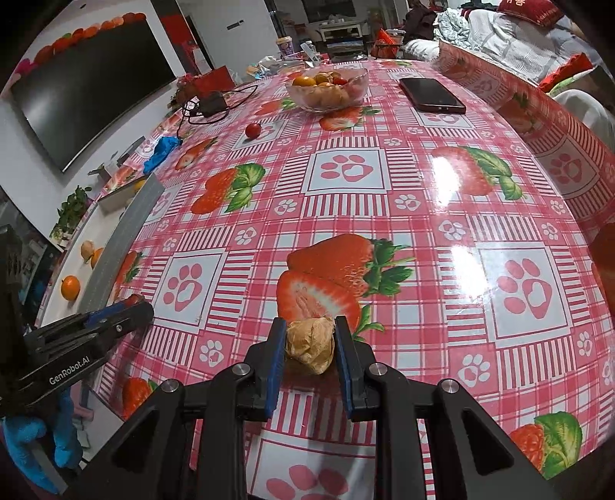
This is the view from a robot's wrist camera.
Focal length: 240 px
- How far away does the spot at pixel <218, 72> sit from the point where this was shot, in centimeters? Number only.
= 191.5
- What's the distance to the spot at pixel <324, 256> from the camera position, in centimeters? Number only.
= 15.5
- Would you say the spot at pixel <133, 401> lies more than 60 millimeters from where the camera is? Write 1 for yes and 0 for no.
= 1
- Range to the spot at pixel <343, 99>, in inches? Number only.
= 10.3
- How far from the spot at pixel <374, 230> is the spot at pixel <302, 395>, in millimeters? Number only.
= 113
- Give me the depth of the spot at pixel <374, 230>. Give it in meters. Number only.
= 0.157
